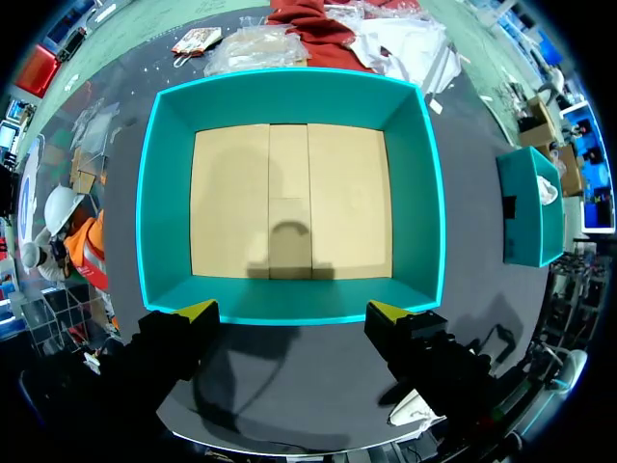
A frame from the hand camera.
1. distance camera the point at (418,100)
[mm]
I'd estimate 199 millimetres.
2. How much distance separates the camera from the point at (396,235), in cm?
I'd estimate 31.7 centimetres.
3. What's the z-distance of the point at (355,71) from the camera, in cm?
Looks like 19.3 centimetres.
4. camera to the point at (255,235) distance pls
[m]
About 0.326 metres from the camera.
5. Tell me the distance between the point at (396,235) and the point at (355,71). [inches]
The distance is about 10.2 inches.
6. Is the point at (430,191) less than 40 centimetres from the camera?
yes
